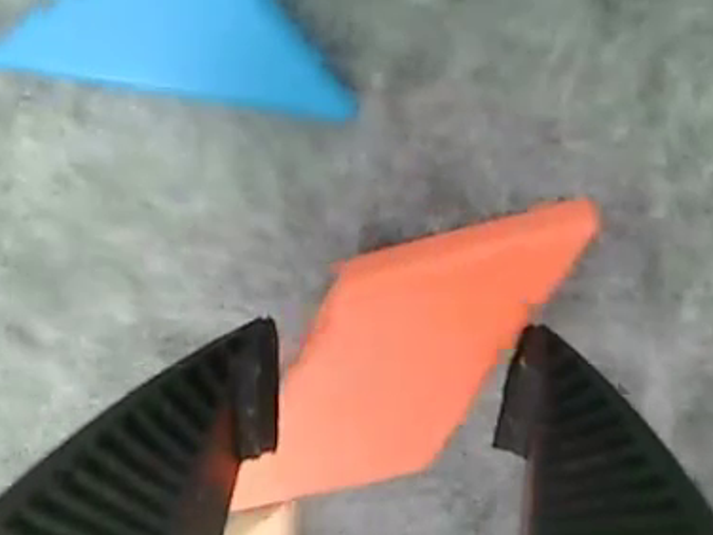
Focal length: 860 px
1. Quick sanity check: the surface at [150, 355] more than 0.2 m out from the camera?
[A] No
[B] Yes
A
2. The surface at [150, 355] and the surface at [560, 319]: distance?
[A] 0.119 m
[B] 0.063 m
B
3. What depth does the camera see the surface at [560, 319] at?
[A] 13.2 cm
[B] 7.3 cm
A
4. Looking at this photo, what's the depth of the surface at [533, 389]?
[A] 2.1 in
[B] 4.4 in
B
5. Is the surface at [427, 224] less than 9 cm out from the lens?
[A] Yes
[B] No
B
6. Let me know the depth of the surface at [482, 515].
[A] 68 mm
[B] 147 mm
B
